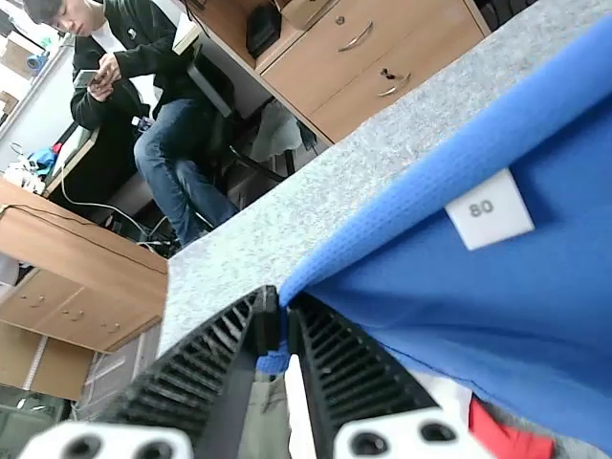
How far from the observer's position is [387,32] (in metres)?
1.226

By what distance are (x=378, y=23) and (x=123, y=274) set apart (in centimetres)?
157.2

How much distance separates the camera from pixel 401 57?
1.286 m

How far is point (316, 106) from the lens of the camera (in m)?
1.405

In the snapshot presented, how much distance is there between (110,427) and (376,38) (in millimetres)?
1321

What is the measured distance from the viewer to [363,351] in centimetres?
9.9

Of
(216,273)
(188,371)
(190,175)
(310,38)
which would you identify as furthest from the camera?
(190,175)

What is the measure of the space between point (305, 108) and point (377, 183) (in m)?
1.028

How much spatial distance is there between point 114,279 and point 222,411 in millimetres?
2117

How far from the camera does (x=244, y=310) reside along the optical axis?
0.119m

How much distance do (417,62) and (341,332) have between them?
134.8 cm

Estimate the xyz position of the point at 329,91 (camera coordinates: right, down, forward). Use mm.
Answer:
(111, -417, 1366)

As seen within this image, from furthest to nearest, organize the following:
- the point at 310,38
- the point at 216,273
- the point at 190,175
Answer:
the point at 190,175
the point at 310,38
the point at 216,273

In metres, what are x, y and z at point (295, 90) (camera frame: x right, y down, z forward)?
(0.006, -0.417, 1.356)

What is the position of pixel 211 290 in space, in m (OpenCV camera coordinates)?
(-0.112, 0.090, 0.594)

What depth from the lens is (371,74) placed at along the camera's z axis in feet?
4.347

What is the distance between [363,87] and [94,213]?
5.053ft

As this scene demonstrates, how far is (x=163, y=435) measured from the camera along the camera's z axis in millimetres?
72

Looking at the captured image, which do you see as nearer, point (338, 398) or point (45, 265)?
point (338, 398)

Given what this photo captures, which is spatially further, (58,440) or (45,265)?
(45,265)

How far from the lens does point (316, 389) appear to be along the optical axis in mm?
89

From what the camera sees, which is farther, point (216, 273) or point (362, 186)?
point (216, 273)

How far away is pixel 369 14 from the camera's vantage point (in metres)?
1.186
